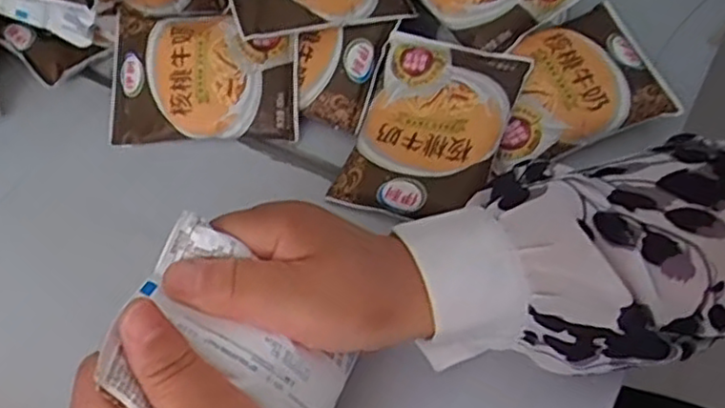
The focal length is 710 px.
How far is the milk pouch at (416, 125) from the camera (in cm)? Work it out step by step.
Opposite edges: (462, 45), (395, 216)
Real size ≈ 11.9 cm
Size in the image = √((462 - 395)² + (216 - 45)²) = 184 px
Depth = focal length · real size / size in the image = 710 · 11.9 / 184 = 45.9 cm
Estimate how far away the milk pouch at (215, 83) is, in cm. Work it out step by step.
Opposite edges: (112, 78), (297, 78)
Real size ≈ 12.9 cm
Size in the image = 297 - 112 = 185 px
Depth = focal length · real size / size in the image = 710 · 12.9 / 185 = 49.5 cm
